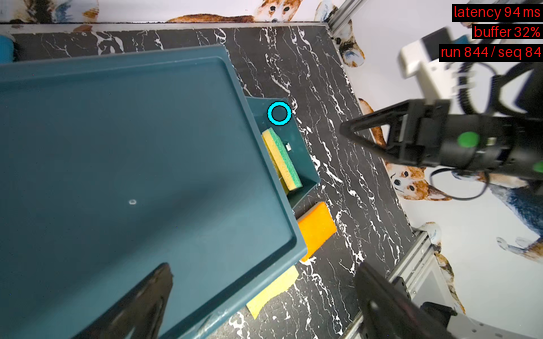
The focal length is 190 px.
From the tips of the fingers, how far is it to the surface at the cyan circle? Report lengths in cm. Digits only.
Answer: 34.6
